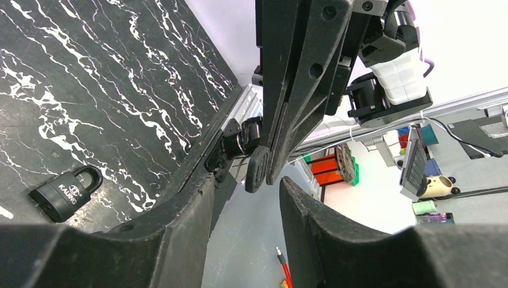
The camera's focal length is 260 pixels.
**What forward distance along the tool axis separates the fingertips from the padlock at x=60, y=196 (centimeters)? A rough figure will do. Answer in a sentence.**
The gripper's remaining advance to be level with the padlock at x=60, y=196 is 9 cm.

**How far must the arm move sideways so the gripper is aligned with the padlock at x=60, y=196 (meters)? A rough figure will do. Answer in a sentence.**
The side-to-side move that centers the gripper on the padlock at x=60, y=196 is 0.25 m to the left.

